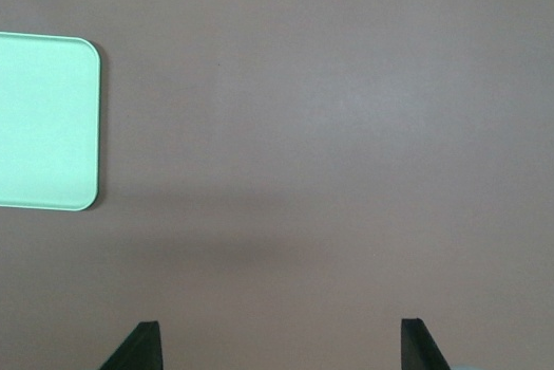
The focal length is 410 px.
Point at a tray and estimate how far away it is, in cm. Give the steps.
Position in the image: (33, 82)
Opposite edges: (31, 208), (34, 35)
Size in the image = sqrt((34 - 31)**2 + (208 - 35)**2) = 173 px
Real size ~ 26.6 cm
Distance = focal length * real size / size in the image = 410 * 26.6 / 173 = 63.0 cm
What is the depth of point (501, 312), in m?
0.670
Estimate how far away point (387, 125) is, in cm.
63.9
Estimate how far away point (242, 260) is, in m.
0.655
